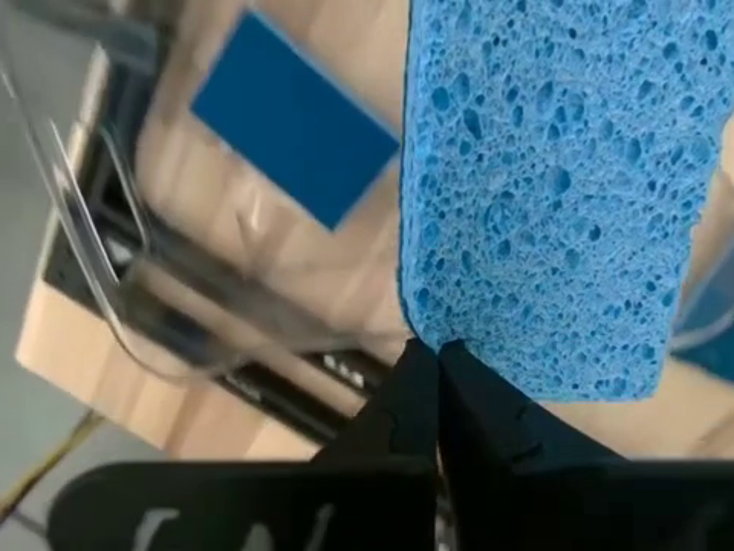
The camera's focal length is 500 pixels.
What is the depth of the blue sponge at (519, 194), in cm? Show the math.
True span: about 6.6 cm
Edge pixels: (401, 190), (702, 202)
Apparent span = sqrt((702 - 401)^2 + (202 - 190)^2) = 301 px
Depth = focal length * true span / apparent span = 500 * 6.6 / 301 = 11.0 cm
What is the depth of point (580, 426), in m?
0.31
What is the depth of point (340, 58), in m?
0.26
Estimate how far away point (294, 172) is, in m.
0.27
